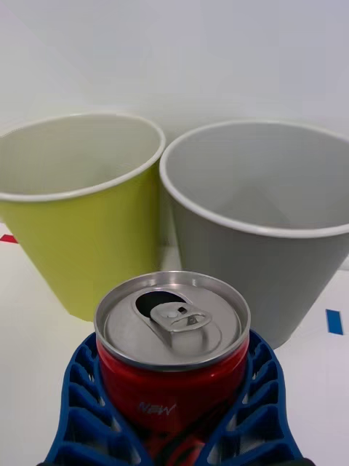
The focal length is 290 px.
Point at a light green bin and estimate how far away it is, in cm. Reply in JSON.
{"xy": [69, 210], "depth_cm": 24.8}
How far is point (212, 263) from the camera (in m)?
0.25
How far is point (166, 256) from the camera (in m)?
0.50
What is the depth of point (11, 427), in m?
0.31
